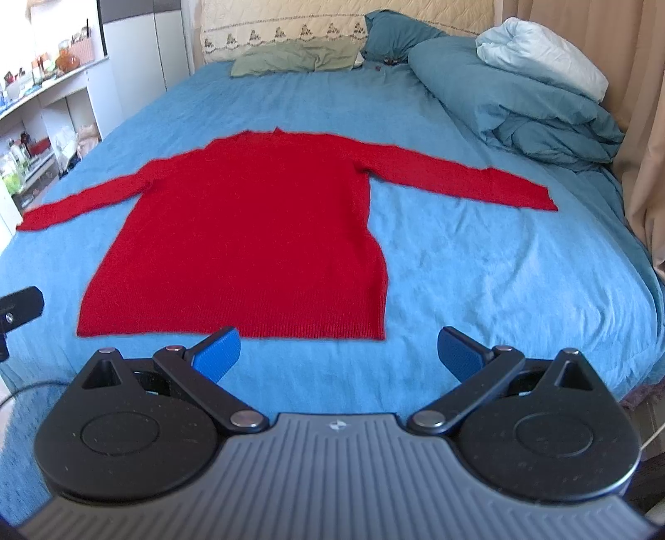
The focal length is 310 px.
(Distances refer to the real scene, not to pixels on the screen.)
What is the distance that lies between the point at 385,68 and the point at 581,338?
5.045 ft

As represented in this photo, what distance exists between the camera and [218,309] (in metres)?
0.348

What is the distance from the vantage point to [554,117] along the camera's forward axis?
54.2cm

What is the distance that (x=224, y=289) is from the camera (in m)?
0.370

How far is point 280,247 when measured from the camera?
1.401 feet

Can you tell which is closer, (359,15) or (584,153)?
(584,153)

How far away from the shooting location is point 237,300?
0.360m

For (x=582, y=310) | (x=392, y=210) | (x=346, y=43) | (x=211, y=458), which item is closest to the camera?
(x=211, y=458)

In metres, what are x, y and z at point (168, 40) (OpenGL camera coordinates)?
(-0.995, 1.330, -1.259)

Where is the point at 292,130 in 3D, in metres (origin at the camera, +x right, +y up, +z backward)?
(-0.120, 0.364, -0.781)

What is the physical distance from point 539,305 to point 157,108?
1467 millimetres

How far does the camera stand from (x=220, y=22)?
133.2 centimetres

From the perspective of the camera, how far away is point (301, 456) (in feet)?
0.163

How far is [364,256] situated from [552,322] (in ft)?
0.908

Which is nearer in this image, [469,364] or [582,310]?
[469,364]

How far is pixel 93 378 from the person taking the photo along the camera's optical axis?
6.6 cm

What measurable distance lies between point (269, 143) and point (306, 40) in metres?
1.202
